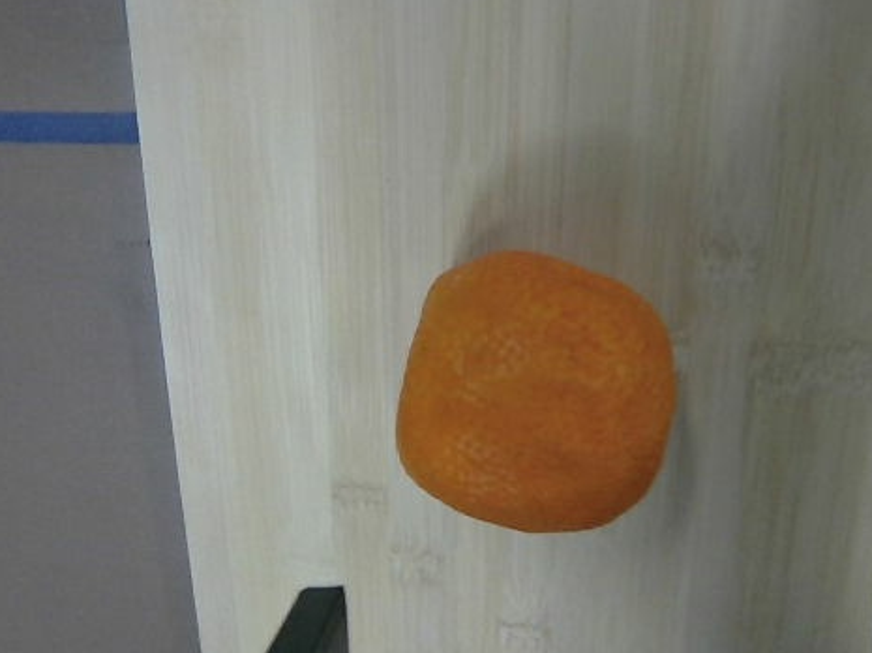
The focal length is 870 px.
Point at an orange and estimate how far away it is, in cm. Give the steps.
Pixel: (539, 381)
Endpoints: (505, 526), (571, 264)
Apparent span = √((571 − 505)² + (526 − 264)²) = 270 px
True span ≈ 6.9 cm
Distance = focal length × true span ÷ apparent span = 870 × 6.9 ÷ 270 = 22.2 cm
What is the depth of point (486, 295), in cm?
22.0
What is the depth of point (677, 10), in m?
0.23
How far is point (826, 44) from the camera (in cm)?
23.5
